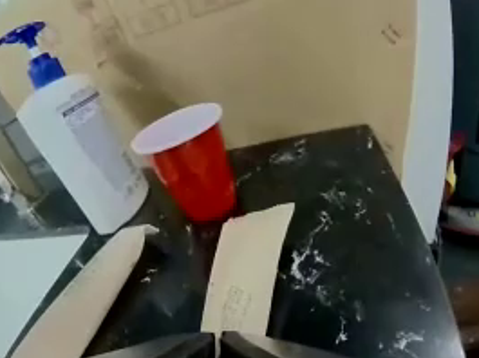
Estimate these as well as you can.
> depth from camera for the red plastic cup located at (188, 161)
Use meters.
0.188 meters
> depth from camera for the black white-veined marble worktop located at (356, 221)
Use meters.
0.174 meters
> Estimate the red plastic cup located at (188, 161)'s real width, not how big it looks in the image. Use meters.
0.055 meters
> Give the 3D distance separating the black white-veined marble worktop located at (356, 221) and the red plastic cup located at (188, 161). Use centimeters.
12.2 centimeters
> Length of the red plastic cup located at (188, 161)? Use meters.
0.094 meters
